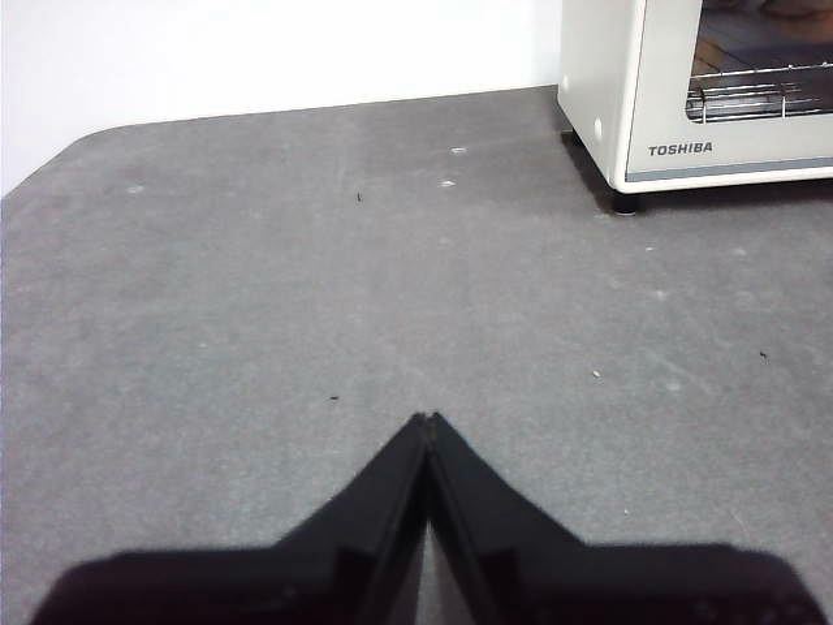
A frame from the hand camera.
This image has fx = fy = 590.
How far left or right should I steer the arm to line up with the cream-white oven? 16 centimeters to the right
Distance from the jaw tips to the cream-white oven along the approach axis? 29 centimeters
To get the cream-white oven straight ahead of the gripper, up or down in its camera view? up
